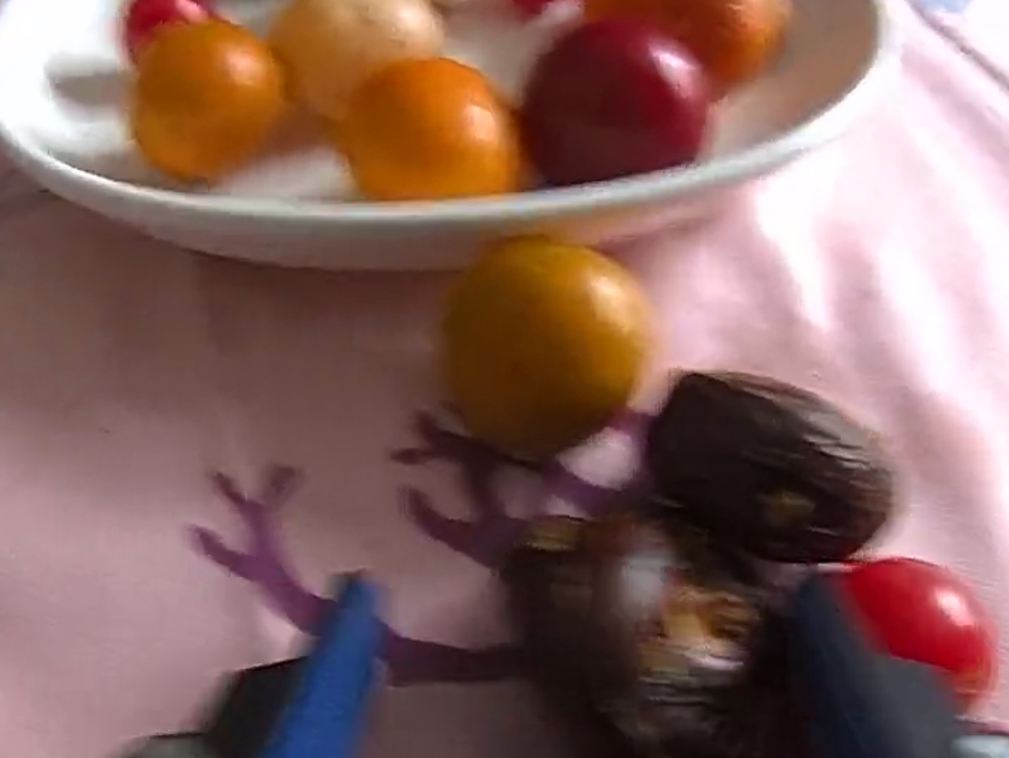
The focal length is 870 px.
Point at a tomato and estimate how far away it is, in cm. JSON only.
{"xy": [926, 617], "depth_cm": 11.4}
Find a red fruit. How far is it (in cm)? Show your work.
Position in the image: (619, 99)
Opposite edges: (520, 114), (706, 81)
Size in the image = sqrt((706 - 520)^2 + (114 - 81)^2) = 189 px
Actual size ≈ 3.9 cm
Distance from the camera = focal length * actual size / size in the image = 870 * 3.9 / 189 = 18.0 cm
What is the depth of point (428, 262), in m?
0.155
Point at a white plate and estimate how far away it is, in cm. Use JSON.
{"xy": [54, 74], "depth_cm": 19.6}
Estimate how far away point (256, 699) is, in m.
0.087
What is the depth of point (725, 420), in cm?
12.6
